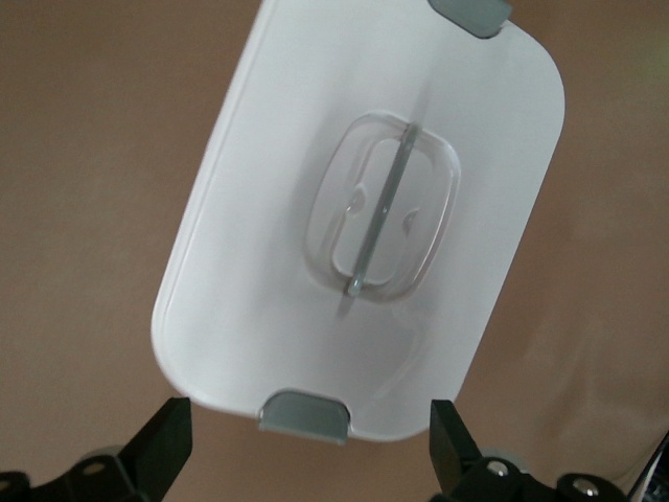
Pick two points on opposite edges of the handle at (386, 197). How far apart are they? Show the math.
Physical size ≈ 12.7 cm
Opposite edges: (351, 296), (414, 123)
Size in the image = sqrt((414 - 351)^2 + (296 - 123)^2) = 184 px
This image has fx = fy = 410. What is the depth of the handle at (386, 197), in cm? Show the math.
Depth = focal length * physical size / size in the image = 410 * 12.7 / 184 = 28.3 cm
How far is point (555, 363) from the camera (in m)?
0.542
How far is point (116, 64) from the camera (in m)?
0.329
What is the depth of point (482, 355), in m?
0.503
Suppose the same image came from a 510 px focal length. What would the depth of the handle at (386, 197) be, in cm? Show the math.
Depth = focal length * physical size / size in the image = 510 * 12.7 / 184 = 35.2 cm
